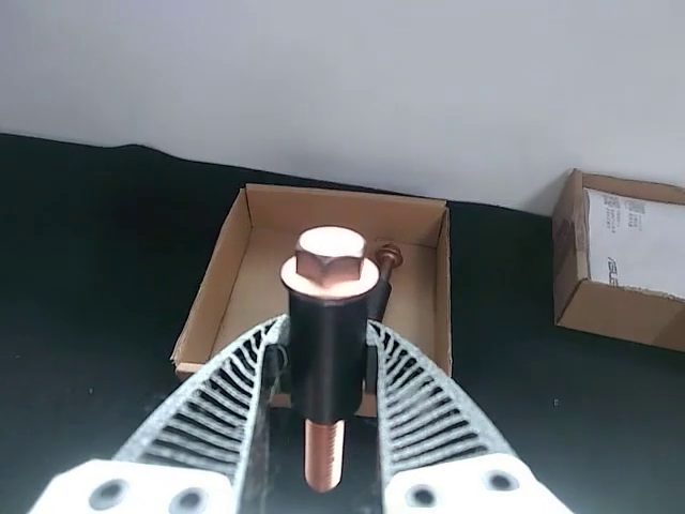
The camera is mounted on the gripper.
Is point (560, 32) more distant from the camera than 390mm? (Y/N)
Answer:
N
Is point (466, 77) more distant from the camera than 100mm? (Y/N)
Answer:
Y
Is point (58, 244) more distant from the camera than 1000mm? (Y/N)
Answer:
N
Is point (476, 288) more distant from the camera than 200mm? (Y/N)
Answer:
Y
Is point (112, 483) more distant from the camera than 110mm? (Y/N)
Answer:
N
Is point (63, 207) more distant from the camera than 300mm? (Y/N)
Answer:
Y
